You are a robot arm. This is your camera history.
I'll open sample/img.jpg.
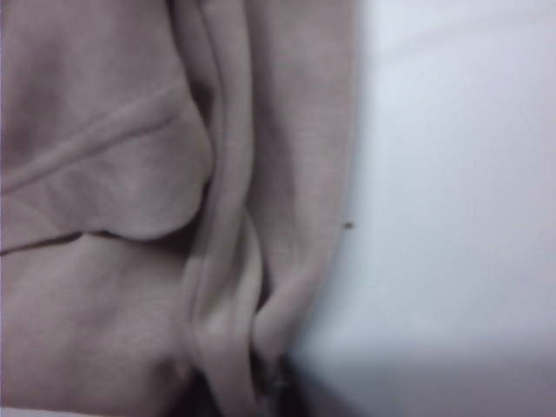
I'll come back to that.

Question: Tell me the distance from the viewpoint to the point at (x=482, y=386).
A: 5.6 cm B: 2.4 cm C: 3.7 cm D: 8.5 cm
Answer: D: 8.5 cm

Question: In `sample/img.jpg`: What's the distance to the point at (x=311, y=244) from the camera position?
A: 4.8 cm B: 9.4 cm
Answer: B: 9.4 cm

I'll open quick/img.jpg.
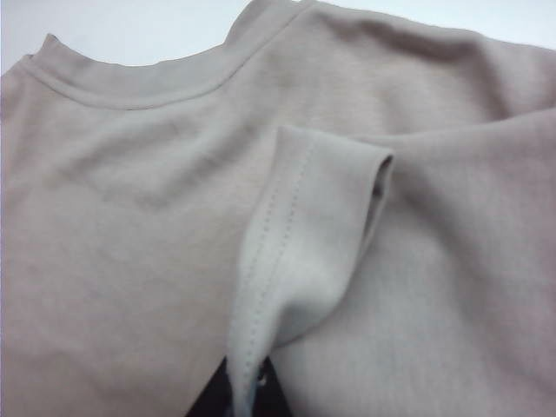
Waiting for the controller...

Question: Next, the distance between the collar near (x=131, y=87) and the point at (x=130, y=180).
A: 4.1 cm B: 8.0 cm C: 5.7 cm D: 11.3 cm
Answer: C: 5.7 cm

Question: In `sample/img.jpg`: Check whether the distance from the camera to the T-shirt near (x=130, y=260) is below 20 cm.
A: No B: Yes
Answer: B: Yes

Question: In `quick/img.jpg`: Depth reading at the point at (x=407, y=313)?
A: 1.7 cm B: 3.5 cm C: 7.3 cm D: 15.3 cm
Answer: D: 15.3 cm

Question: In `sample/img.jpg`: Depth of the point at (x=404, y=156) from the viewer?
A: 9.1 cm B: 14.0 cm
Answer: A: 9.1 cm

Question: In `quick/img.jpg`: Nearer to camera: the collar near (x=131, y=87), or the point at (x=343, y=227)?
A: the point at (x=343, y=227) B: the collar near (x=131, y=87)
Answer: A: the point at (x=343, y=227)

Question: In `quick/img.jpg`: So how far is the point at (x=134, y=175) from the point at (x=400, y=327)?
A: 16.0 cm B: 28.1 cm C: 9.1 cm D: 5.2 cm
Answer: A: 16.0 cm

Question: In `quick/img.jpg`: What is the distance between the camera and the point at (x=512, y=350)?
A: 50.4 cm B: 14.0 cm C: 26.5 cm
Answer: B: 14.0 cm

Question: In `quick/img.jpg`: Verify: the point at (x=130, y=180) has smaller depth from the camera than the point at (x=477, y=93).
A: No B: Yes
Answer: A: No

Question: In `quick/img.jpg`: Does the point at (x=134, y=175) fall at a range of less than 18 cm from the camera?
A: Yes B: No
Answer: B: No

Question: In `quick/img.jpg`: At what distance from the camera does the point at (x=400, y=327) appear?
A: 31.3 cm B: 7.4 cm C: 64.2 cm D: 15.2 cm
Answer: D: 15.2 cm

